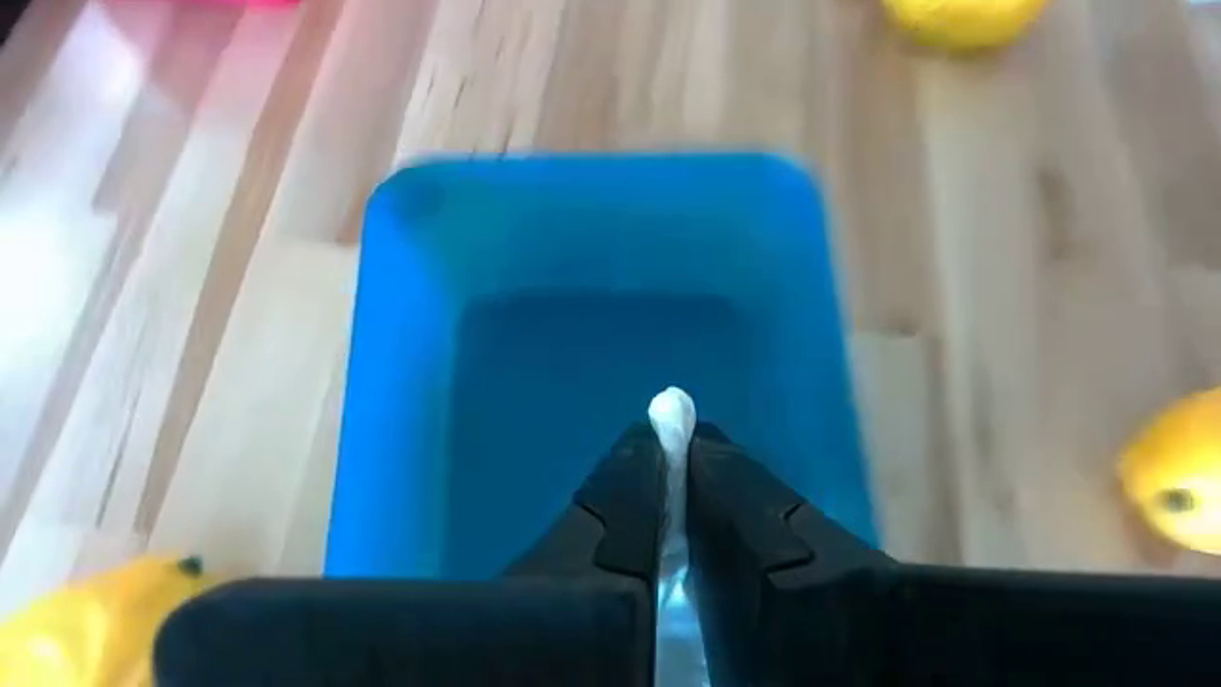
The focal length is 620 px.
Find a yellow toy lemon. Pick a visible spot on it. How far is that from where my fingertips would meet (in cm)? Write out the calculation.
Where the fingertips would meet: at (671, 456), depth ≈ 11.0 cm
Yellow toy lemon: at (1172, 457), depth ≈ 17.9 cm
Ahead = object depth − fingertip depth = 17.9 − 11.0 = 6.9 cm
Right of the fingertips ≈ 15.3 cm
Down from the fingertips ≈ 1.3 cm
Straight-line distance = √(ahead² + right² + down²) = √(6.9² + 15.3² + 1.3²) = 16.8 cm
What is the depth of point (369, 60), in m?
0.271
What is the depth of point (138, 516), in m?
0.201
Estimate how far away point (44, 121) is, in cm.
25.6
